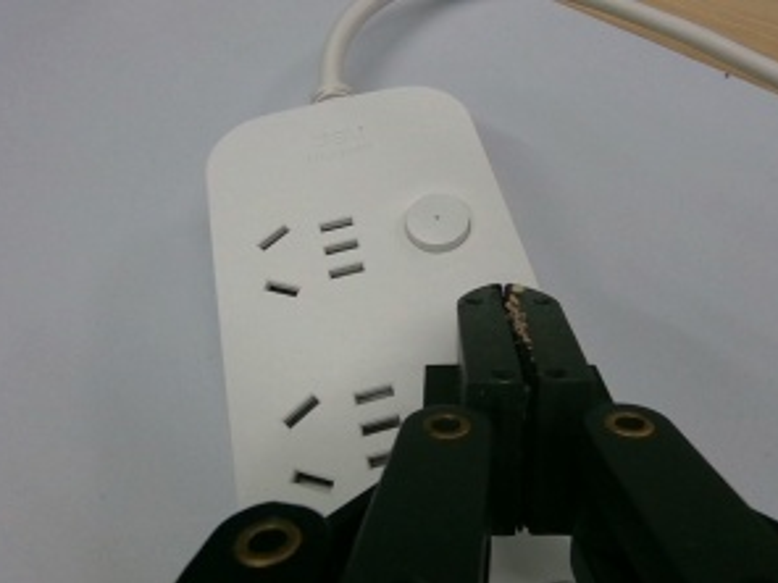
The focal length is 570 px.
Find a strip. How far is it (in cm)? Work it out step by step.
Pixel: (298, 198)
Endpoints: (220, 314), (536, 282)
Size in pixels = √((536 - 220)² + (314 - 282)²) = 318 px
Physical size ≈ 6.7 cm
Distance = focal length · physical size / size in pixels = 570 · 6.7 / 318 = 12.0 cm
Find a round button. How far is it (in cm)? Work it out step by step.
Pixel: (437, 221)
Endpoints: (406, 223), (469, 223)
Size in pixels = 469 - 406 = 63 px
Physical size ≈ 1.4 cm
Distance = focal length · physical size / size in pixels = 570 · 1.4 / 63 = 12.7 cm
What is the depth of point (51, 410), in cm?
14.2
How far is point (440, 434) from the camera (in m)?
0.07
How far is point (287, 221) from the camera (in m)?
0.13
